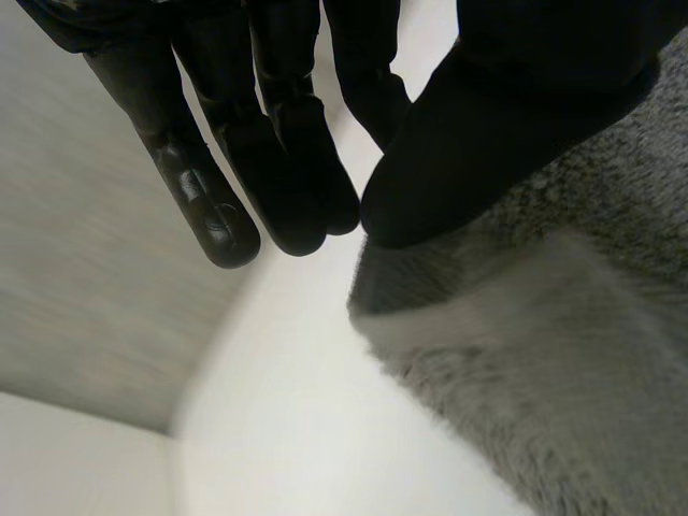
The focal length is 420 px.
Point 84,201 is how far from the camera in inches?
21.4
How far is point 461,458 from me, looking through this camera in inches?
9.8
What's the depth to point 23,114 in inches?
19.7
Taking depth into account, what's the distance between point 5,227 and point 118,490 in inches?
13.6
the camera and point 28,269 more than 10 inches apart? (yes/no)
Yes.
Checking: how far is point 331,270 from my camera right now in inches?
19.2
